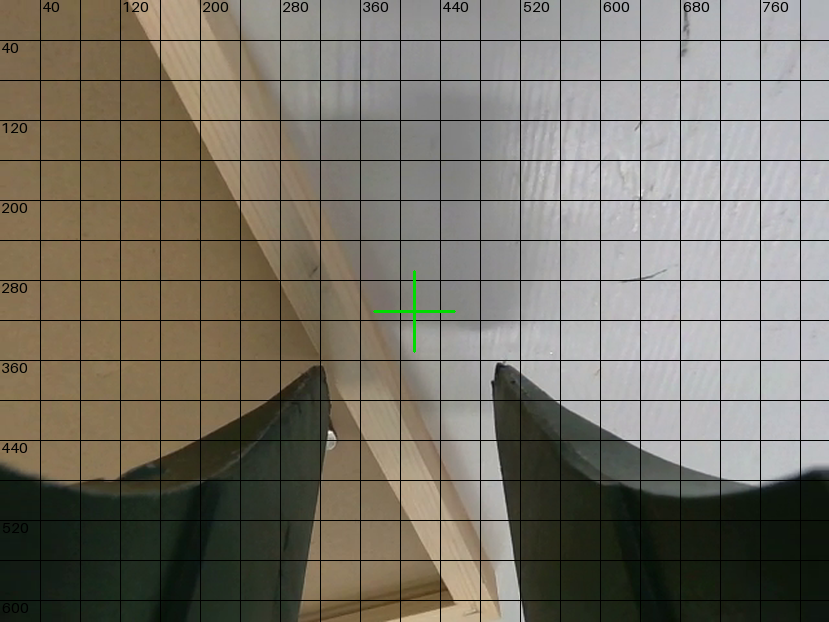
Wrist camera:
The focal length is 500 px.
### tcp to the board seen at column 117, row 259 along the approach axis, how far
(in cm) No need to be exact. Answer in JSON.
{"result_cm": 3}

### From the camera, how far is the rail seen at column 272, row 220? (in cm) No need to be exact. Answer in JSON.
{"result_cm": 13}

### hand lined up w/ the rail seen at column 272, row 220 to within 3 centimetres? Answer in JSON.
{"result": false}

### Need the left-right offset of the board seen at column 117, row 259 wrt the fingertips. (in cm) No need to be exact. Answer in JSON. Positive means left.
{"left_cm": 9}

